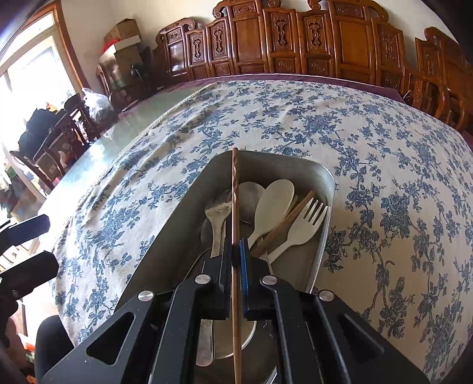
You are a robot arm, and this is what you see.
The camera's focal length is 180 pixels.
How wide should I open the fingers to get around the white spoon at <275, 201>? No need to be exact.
I'd say 1 in.

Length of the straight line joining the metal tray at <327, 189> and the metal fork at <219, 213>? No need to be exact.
They're about 4 in apart.

